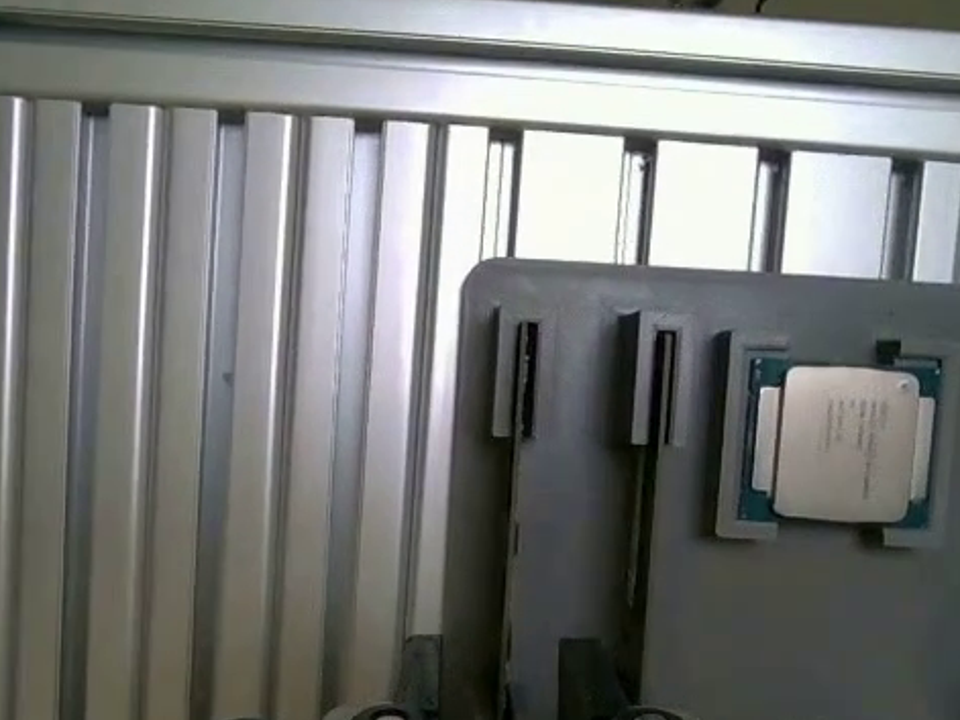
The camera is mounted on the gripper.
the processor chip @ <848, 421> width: 4 cm.
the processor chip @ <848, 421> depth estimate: 22 cm.
